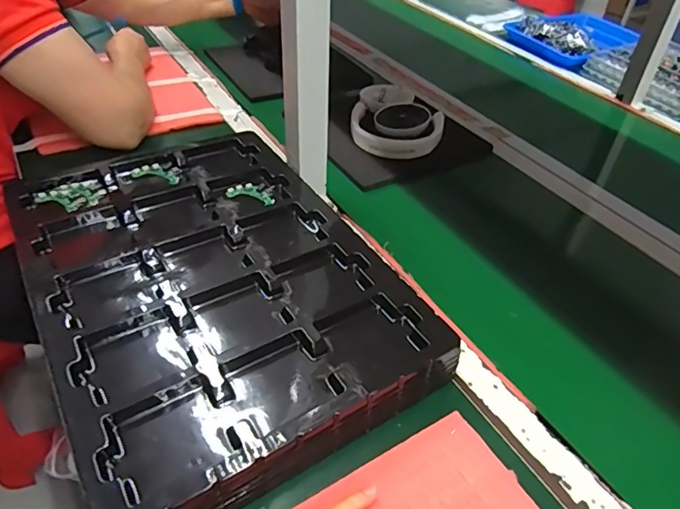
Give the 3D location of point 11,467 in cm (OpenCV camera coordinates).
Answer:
(-69.0, 45.1, 111.3)

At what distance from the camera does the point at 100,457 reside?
36.7 centimetres

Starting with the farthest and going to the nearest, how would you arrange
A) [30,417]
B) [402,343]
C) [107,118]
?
1. [30,417]
2. [107,118]
3. [402,343]

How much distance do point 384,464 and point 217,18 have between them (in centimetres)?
93.5

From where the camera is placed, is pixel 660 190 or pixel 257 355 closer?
pixel 257 355

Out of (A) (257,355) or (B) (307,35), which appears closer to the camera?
(A) (257,355)

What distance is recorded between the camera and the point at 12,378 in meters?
1.44

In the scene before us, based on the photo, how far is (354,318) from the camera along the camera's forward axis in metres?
0.48

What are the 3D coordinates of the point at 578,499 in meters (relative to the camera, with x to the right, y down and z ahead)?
(0.191, 0.198, 0.386)

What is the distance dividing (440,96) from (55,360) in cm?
80.4

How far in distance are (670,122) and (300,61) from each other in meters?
0.77

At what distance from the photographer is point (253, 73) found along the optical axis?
1.04 m

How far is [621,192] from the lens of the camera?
105.5 centimetres

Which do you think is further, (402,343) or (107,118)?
(107,118)

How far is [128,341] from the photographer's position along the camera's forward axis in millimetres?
465

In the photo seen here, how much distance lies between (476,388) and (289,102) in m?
0.40

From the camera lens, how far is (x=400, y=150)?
0.76 m

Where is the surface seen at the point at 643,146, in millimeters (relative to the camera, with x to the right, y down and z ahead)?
(631, -225, 991)

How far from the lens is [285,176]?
638mm

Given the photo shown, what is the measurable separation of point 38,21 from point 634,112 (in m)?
1.02

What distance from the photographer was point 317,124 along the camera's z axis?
0.62m

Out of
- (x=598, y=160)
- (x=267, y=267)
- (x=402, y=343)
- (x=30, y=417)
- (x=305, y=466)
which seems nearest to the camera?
(x=305, y=466)

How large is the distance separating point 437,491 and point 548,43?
44.20 inches
